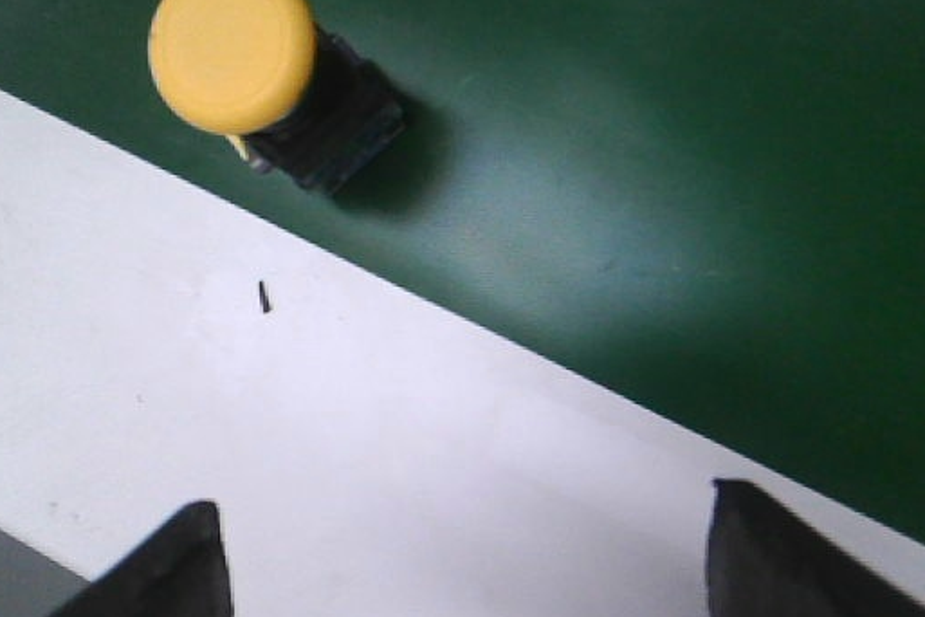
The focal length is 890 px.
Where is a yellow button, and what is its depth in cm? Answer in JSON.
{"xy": [235, 33], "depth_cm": 18.8}
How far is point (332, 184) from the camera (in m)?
0.25
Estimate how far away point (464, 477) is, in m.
0.33
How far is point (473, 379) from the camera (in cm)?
32.7
